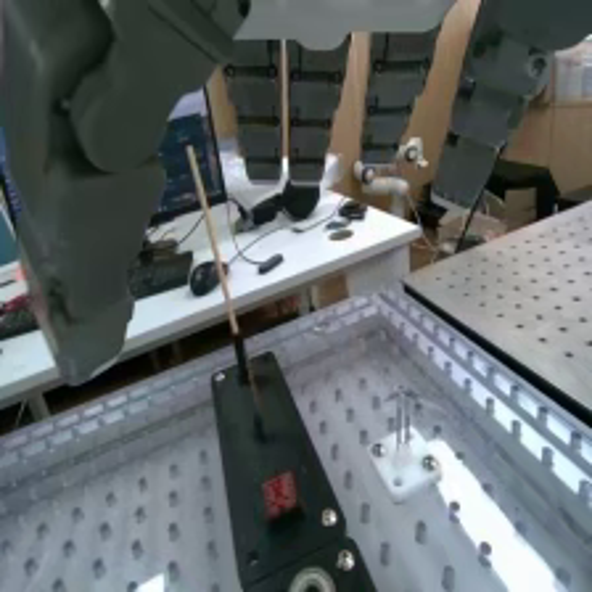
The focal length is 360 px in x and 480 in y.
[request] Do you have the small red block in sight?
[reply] yes
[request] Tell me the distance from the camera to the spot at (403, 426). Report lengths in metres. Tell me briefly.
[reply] Looks like 0.281 metres.
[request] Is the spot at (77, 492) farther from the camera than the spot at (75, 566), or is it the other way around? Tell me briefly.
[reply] I think the spot at (77, 492).
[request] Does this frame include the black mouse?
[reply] yes
